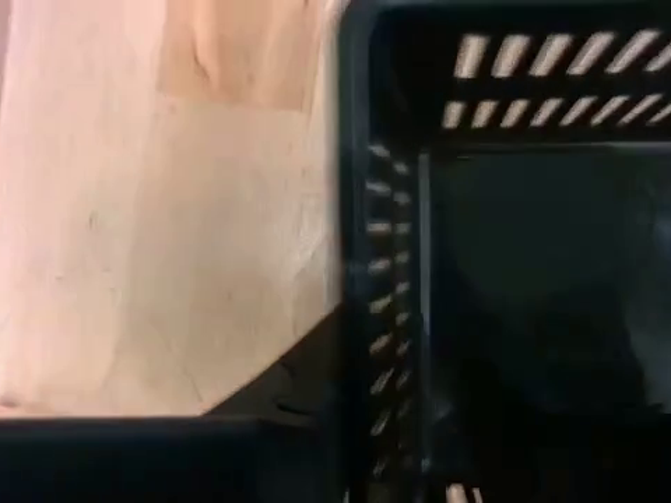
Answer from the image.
### Give me the depth of point (638, 148). Reply in plain English.
Somewhere near 0.117 meters.

### Judging from the image, how far is point (53, 84) from point (638, 148)? Reply in plain English.
I get 0.169 meters.

### how far away is point (222, 98) from the camera in this shot
Reply in plain English.
It's about 0.135 meters away.

### For the log: distance between point (222, 98) and point (441, 313)? Reply in plain English.
Around 0.088 meters.

### Is point (53, 84) in excess of 0.09 meters from the lens?
yes

### what depth is point (200, 179) at
Reply in plain English.
It's roughly 0.137 meters from the lens.

### Looking at this photo, what's the depth of point (464, 282)? Reply in plain English.
Roughly 0.125 meters.

